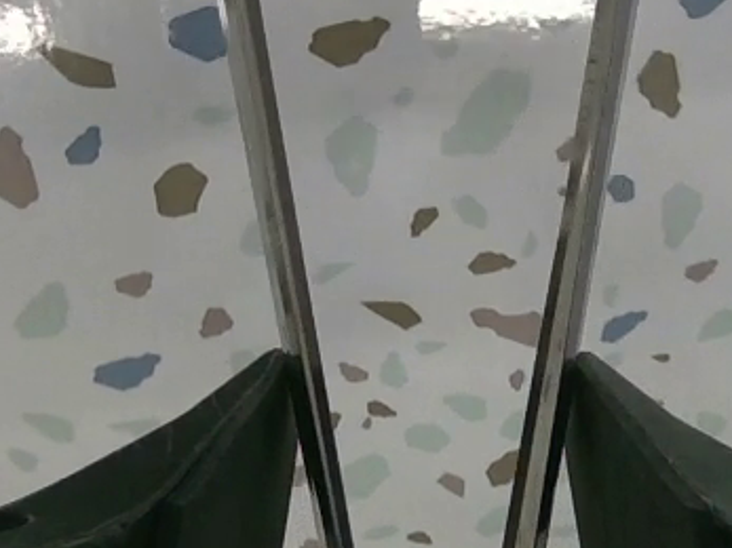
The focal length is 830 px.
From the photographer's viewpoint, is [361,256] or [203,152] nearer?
[203,152]

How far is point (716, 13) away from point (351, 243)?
11.1 cm

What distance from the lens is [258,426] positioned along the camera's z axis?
11.4cm

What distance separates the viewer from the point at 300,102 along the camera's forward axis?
20.4cm

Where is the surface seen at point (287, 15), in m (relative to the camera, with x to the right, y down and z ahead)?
(-0.018, -0.059, 0.192)

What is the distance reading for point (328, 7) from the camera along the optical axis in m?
0.192

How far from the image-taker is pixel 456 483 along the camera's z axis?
28.5cm

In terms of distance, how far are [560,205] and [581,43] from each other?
0.046 m

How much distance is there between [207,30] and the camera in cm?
19.3

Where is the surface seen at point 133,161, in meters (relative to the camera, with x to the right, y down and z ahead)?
(-0.056, -0.028, 0.208)

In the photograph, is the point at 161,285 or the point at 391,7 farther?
the point at 161,285

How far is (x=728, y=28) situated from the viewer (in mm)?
204

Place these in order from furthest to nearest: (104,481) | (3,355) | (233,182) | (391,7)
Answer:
(3,355) > (233,182) > (391,7) > (104,481)

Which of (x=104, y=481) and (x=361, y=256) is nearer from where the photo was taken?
(x=104, y=481)

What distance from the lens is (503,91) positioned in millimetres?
207

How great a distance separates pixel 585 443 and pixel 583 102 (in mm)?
109

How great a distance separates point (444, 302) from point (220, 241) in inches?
2.60

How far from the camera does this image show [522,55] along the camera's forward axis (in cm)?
20.3

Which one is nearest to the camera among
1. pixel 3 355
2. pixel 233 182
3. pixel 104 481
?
pixel 104 481

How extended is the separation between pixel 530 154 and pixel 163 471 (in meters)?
0.151

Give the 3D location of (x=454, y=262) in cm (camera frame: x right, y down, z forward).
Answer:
(2.5, -0.3, 23.5)

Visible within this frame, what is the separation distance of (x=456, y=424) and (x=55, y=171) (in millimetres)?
142

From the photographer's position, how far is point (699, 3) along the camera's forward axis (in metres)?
0.199
